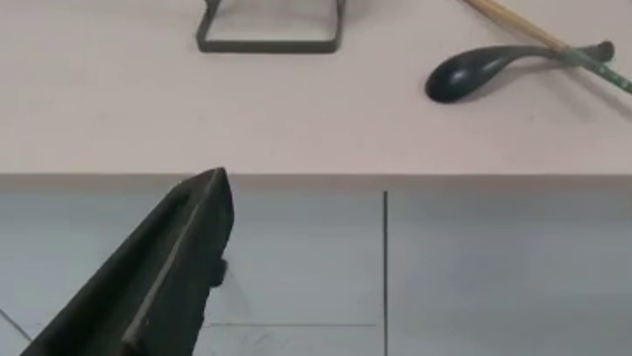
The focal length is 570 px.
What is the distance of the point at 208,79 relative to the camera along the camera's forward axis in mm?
447

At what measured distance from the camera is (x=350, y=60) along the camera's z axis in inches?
17.77

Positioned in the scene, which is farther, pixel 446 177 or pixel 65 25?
pixel 65 25

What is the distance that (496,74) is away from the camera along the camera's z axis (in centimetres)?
41.1

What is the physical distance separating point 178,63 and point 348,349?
13.27 inches

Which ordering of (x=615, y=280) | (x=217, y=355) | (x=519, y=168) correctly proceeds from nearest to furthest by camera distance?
1. (x=519, y=168)
2. (x=615, y=280)
3. (x=217, y=355)

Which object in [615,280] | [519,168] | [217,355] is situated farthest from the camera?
[217,355]

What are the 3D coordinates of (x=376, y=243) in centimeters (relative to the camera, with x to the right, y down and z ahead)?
(4.8, 5.2, 44.7)

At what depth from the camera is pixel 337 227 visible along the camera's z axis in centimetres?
43.4

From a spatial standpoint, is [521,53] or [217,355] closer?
[521,53]

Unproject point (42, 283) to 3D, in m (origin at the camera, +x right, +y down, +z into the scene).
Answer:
(-0.236, 0.093, 0.527)

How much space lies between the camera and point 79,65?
471mm

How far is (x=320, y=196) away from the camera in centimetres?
40.4

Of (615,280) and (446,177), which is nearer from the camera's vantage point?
(446,177)

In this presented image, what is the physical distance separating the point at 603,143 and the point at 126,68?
0.357 metres

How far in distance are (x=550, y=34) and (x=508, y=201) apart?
0.554ft

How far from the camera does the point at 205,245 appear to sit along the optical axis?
115 mm

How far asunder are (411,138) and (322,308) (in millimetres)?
221

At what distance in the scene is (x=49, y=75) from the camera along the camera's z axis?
18.30 inches

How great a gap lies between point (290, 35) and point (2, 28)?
24.2 centimetres

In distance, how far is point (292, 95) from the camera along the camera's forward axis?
0.425 meters

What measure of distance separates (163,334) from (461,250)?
38.5 centimetres

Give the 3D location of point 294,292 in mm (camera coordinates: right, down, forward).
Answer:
(-19, 103, 514)
